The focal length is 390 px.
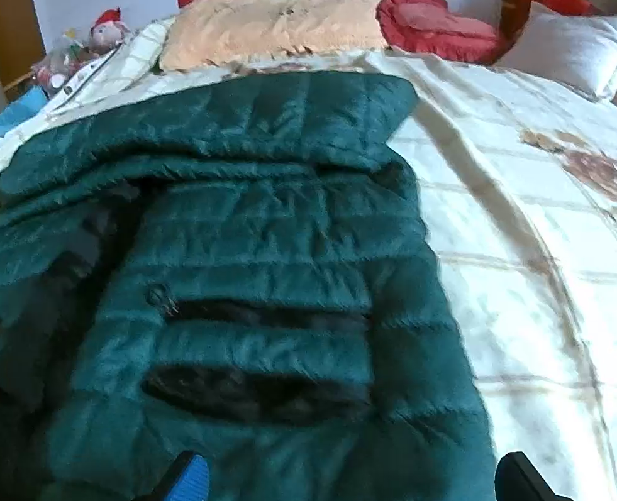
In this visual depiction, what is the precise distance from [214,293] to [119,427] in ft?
0.286

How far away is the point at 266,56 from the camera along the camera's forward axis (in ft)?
3.334

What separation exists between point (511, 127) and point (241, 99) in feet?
1.066

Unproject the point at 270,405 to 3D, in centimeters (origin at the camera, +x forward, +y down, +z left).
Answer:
(15.5, 6.5, 1.7)

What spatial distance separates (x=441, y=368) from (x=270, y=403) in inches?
2.98

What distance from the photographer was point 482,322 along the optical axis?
0.669ft

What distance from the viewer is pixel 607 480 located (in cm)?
12.4

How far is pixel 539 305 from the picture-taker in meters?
0.211

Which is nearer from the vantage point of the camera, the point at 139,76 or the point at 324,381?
the point at 324,381

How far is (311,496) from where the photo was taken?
0.118 meters

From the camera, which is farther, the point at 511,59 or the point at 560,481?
the point at 511,59

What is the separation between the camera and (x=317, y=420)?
145mm

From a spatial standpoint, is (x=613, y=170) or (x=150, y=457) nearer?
(x=150, y=457)

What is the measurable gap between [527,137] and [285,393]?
43.2 cm

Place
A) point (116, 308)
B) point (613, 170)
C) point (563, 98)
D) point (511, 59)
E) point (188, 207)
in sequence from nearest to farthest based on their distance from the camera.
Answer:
point (116, 308)
point (188, 207)
point (613, 170)
point (563, 98)
point (511, 59)

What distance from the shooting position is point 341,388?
0.517 ft

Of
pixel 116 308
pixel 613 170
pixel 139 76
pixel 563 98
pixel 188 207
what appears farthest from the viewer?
pixel 139 76

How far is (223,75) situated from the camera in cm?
70.5

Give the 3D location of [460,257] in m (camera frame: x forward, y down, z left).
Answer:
(0.249, 0.002, -0.101)

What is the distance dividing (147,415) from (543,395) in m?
0.198

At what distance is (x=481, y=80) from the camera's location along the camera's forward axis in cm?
60.0

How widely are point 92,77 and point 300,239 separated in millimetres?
1166

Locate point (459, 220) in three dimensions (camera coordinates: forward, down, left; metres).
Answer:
(0.282, -0.027, -0.113)
